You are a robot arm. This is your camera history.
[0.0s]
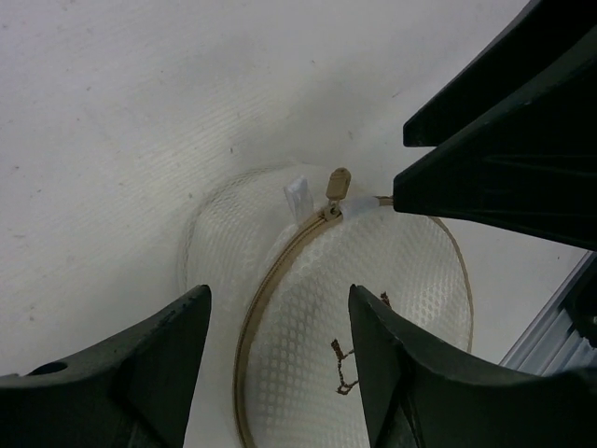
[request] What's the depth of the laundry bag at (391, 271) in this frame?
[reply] 19.2 centimeters
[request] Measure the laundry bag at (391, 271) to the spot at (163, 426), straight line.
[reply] 13.3 centimeters
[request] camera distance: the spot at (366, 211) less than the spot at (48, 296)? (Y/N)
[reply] Y
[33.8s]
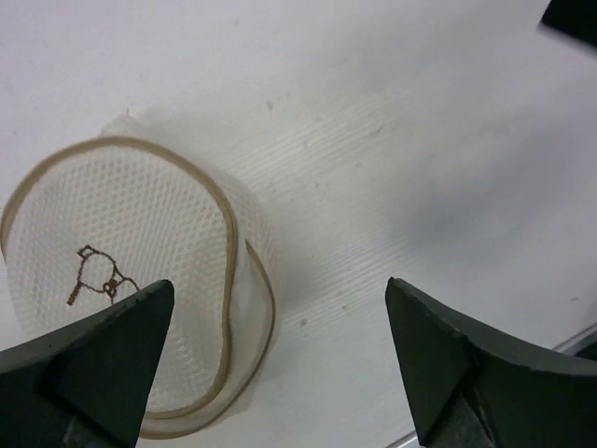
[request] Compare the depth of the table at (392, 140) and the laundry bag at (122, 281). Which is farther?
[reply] The table
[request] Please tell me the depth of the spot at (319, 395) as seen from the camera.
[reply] 26.4 centimeters
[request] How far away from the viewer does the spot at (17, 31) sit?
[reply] 24.5 centimeters
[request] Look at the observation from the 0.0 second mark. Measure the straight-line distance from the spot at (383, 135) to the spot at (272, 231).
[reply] 18.3 centimeters
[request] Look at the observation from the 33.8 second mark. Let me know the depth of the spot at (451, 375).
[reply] 8.9 centimeters
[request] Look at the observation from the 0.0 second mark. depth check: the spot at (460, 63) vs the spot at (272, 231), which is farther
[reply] The spot at (460, 63)
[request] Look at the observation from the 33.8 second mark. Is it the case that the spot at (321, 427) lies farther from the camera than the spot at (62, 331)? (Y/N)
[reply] Y
